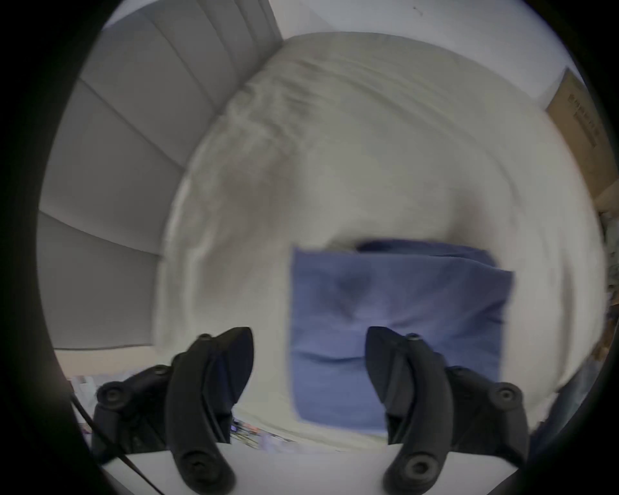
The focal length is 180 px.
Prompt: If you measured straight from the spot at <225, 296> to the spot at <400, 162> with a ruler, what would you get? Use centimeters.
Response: ~28.3 centimeters.

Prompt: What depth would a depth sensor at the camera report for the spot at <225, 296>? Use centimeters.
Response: ~20.9 centimeters.

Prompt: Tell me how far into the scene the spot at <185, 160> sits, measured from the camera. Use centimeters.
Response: ~26.4 centimeters.

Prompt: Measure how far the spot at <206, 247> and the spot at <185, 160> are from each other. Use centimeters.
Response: ~18.5 centimeters.

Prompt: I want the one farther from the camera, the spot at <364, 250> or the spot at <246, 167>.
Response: The spot at <246, 167>.

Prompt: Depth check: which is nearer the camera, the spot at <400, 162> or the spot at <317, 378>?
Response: The spot at <317, 378>.

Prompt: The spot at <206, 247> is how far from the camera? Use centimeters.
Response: ~23.1 centimeters.

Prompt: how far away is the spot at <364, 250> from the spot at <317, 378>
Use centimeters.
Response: ~14.7 centimeters.

